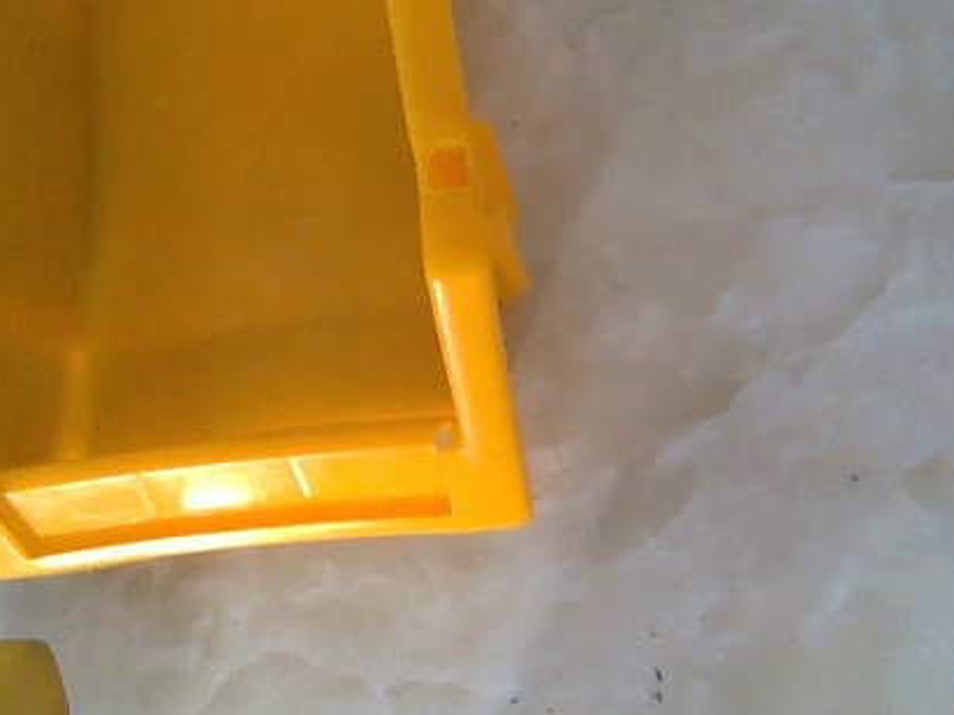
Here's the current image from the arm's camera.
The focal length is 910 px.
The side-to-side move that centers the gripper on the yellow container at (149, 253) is 0.09 m to the left.
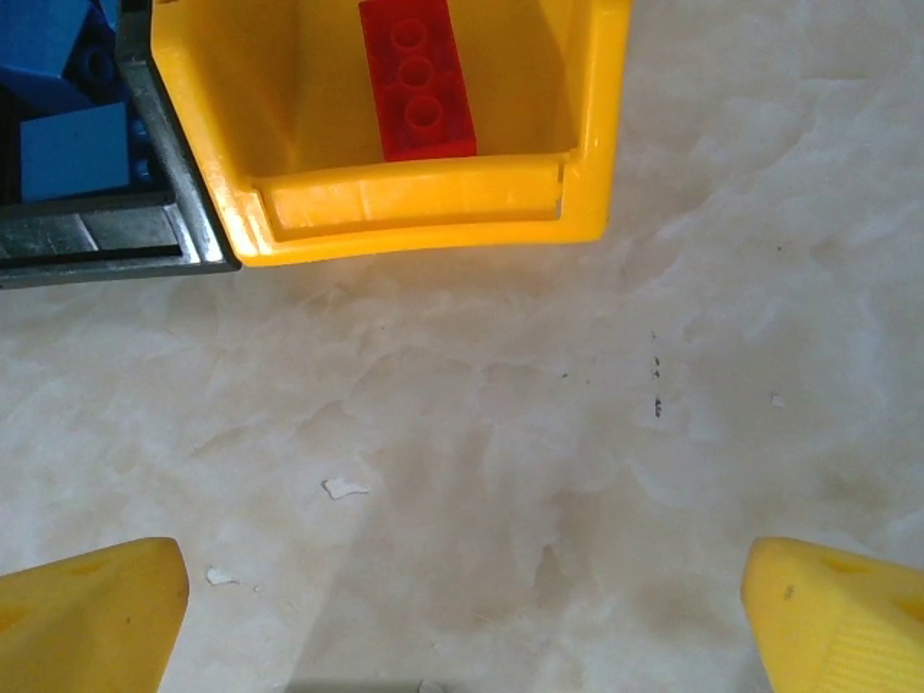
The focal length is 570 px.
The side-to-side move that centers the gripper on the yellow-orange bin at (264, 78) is 0.07 m to the left.
